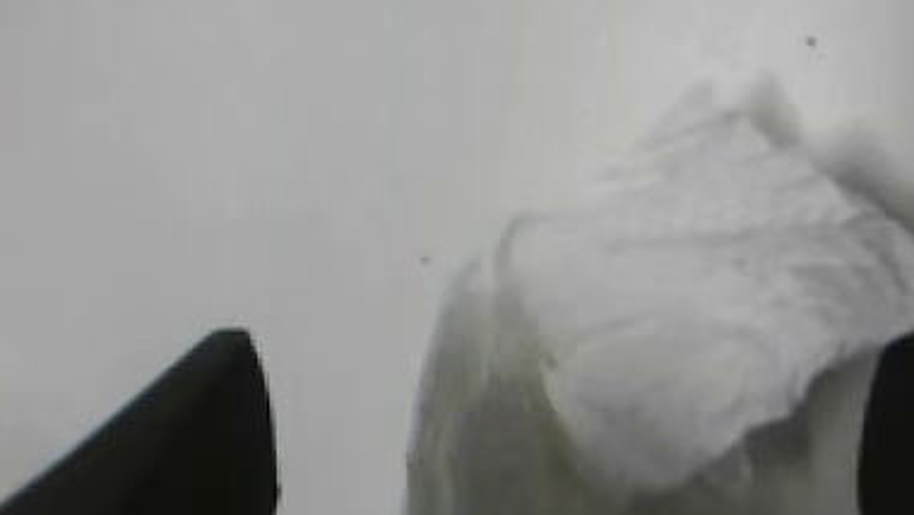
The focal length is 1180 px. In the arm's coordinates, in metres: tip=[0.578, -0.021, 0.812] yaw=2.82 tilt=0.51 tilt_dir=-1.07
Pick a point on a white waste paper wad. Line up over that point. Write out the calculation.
White waste paper wad: at (638, 326)
Spot straight below the gripper: (658, 355)
Gap right in the picture: about -0.003 m
Gap up in the picture: about 0.003 m
Picture right, in the arm's axes = (cos(yaw), sin(yaw)) = (cos(2.82), sin(2.82)) = (-0.949, 0.316)
Picture up, in the arm's axes = (-sin(yaw), cos(yaw)) = (-0.316, -0.949)
Move = gap right * picture right + gap up * picture up = -0.003 * (-0.949, 0.316) + 0.003 * (-0.316, -0.949) = (0.002, -0.004) m
Goal = tip + move = (0.578, -0.021) + (0.002, -0.004) = (0.580, -0.025) m
Distance to move = sqrt(0.002^2 + (-0.004)^2) = 0.004 m
Lined up already (within 0.02 m)? 0.004 < 0.02, so yes
